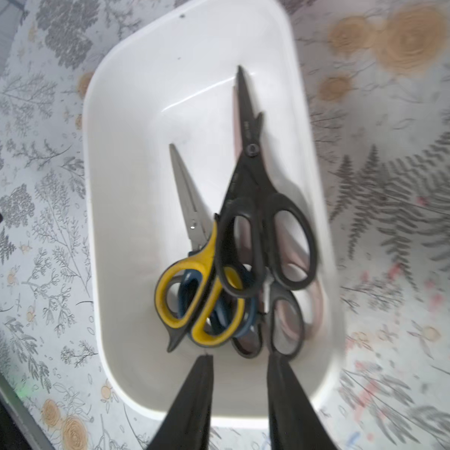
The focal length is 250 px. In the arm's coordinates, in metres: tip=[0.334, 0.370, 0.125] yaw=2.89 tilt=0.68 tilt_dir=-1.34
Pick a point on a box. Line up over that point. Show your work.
Box: at (125, 187)
Spot straight below the gripper: (287, 317)
Error right in the picture ≈ -0.127 m
Error up in the picture ≈ 0.093 m
Picture right, in the arm's axes = (cos(yaw), sin(yaw)) = (cos(2.89), sin(2.89)) = (-0.969, 0.249)
Picture up, in the arm's axes = (-sin(yaw), cos(yaw)) = (-0.249, -0.969)
Move = error right × picture right + error up × picture up = -0.127 × (-0.969, 0.249) + 0.093 × (-0.249, -0.969) = (0.100, -0.122) m
Goal = tip + move = (0.334, 0.370) + (0.100, -0.122) = (0.434, 0.248) m
Distance to move = √(0.100² + (-0.122)²) = 0.158 m
Already lined up (within 0.02 m)? 0.158 ≥ 0.02, so no
